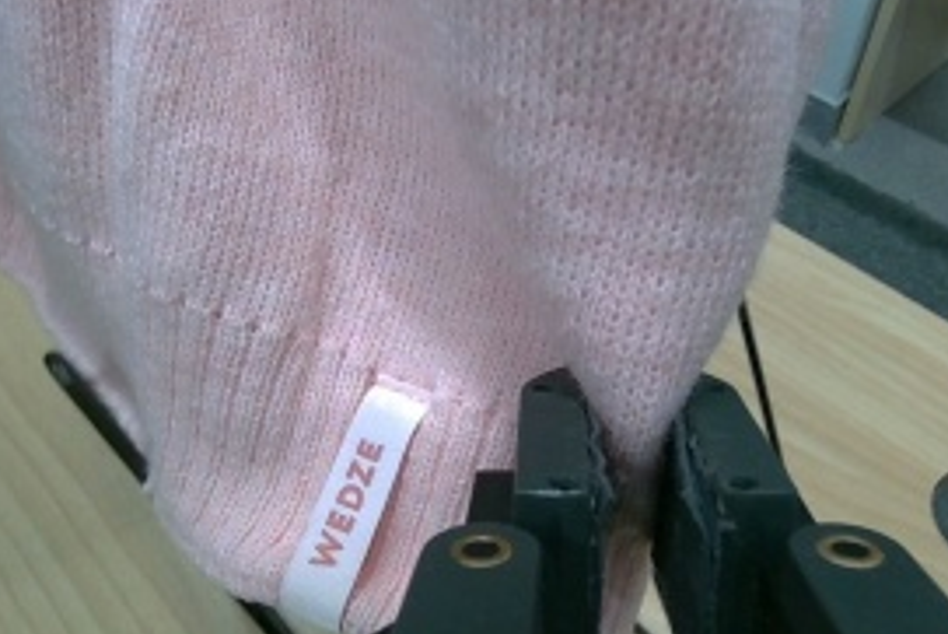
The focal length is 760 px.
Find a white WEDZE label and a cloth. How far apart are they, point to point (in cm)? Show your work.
White WEDZE label: at (327, 565), depth ~ 13.9 cm
Cloth: at (330, 176), depth ~ 11.8 cm
Offset in the image plane ~ 6.6 cm
Depth offset = 13.9 - 11.8 = 2.1 cm
Distance = sqrt(offset in the image plane**2 + depth offset**2) = sqrt(6.6**2 + 2.1**2) = 6.9 cm
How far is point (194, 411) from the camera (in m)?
0.134
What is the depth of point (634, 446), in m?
0.099
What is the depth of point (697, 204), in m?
0.085
